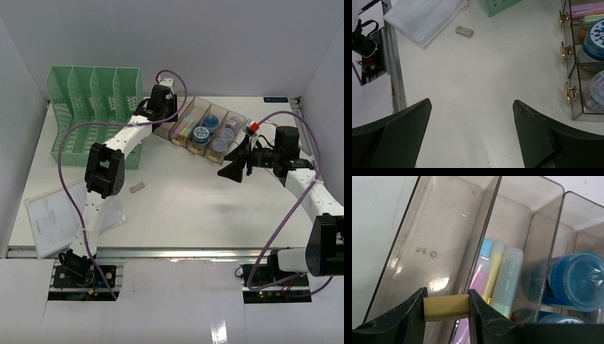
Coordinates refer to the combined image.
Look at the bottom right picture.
Find: distance between gripper tips and the small tan eraser near (x=446, y=308). In cm, please. Digits only. -> 2.7
